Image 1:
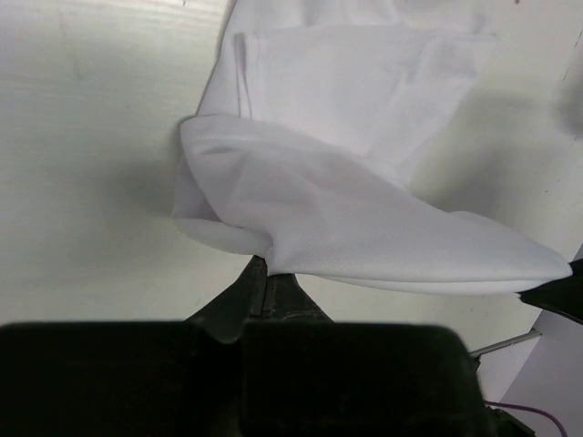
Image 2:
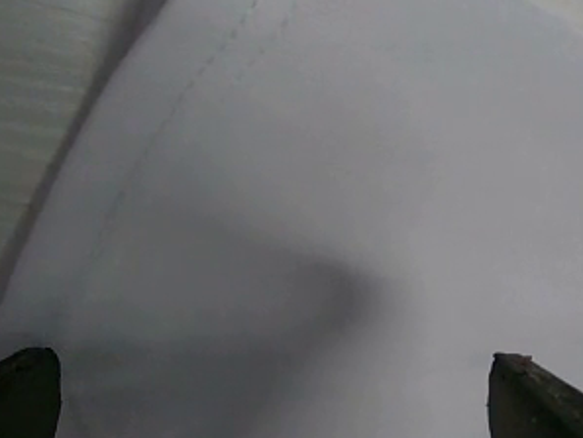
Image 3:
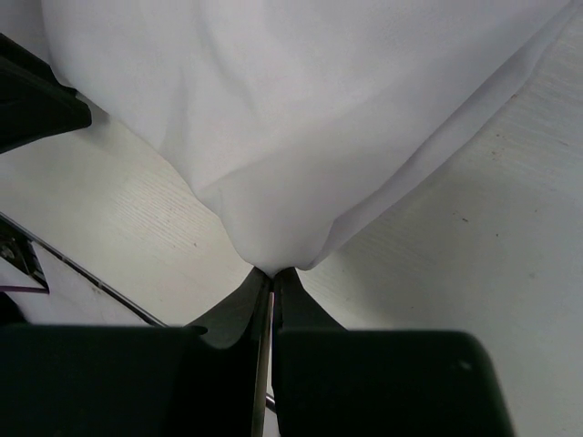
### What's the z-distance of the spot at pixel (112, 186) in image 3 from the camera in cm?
26.1 cm

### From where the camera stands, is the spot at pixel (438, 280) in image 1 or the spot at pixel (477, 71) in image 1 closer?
the spot at pixel (438, 280) in image 1

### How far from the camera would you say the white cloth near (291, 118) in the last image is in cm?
13.7 cm

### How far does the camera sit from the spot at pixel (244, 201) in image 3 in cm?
15.3 cm

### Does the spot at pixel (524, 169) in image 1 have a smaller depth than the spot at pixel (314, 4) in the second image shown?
no

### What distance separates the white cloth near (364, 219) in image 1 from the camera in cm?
18.4 cm

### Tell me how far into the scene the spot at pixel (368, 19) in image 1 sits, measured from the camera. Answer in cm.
25.2 cm

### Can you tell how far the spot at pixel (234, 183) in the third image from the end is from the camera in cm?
21.8 cm

